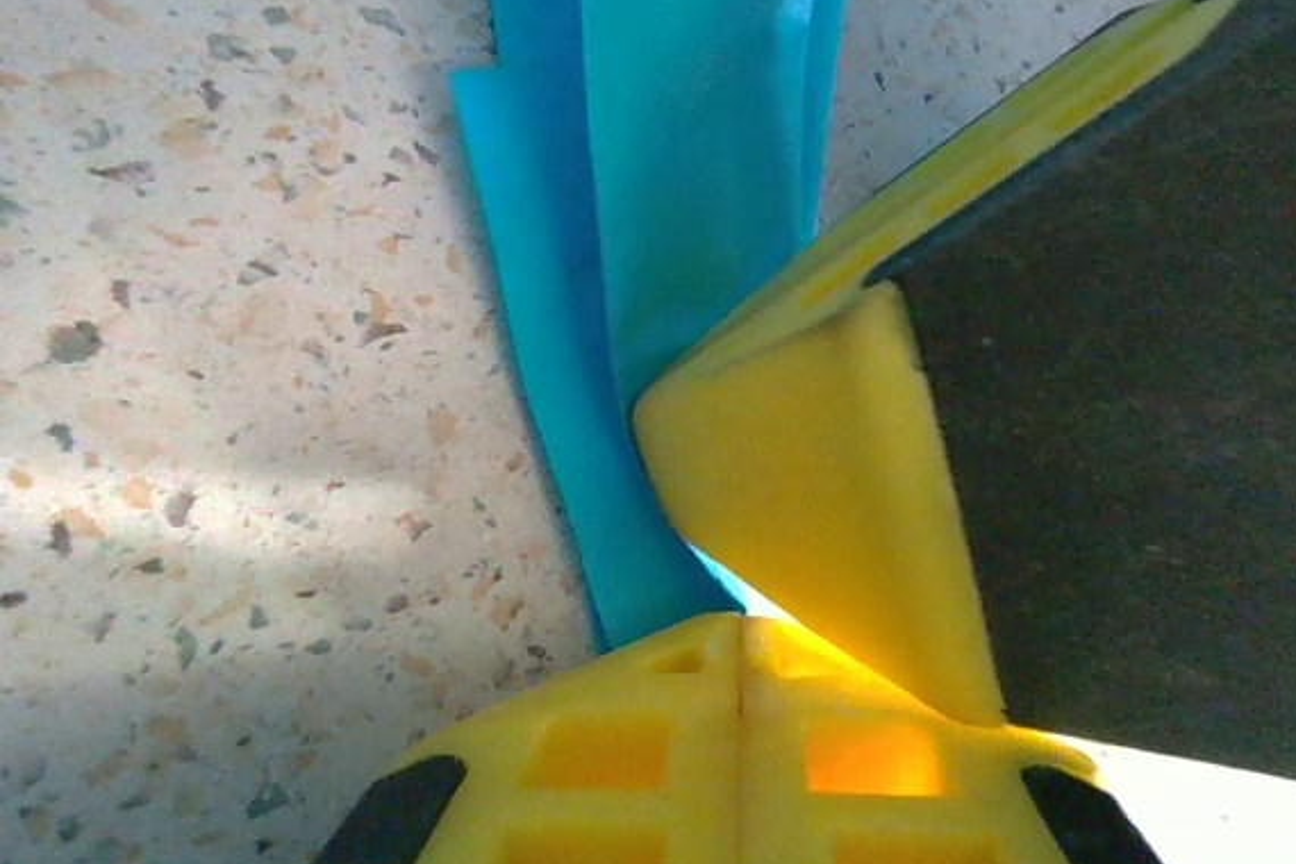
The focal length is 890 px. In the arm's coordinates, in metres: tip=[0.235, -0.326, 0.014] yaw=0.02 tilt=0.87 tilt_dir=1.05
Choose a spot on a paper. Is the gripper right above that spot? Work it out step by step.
Paper: at (685, 98)
Where the gripper would land: (739, 669)
Offset right in the image ≈ -0.010 m
Offset up in the image ≈ 0.061 m
Image right, in the arm's axes = (cos(yaw), sin(yaw)) = (cos(0.02), sin(0.02)) = (1.000, 0.020)
Image up, in the arm's axes = (-sin(yaw), cos(yaw)) = (-0.020, 1.000)
Move = offset right × image right + offset up × image up = -0.010 × (1.000, 0.020) + 0.061 × (-0.020, 1.000) = (-0.011, 0.061) m
New position = tip + move = (0.235, -0.326) + (-0.011, 0.061) = (0.224, -0.265) m
Distance to move = √((-0.011)² + 0.061²) = 0.062 m
Lined up (within 0.02 m)? 0.062 ≥ 0.02, so no
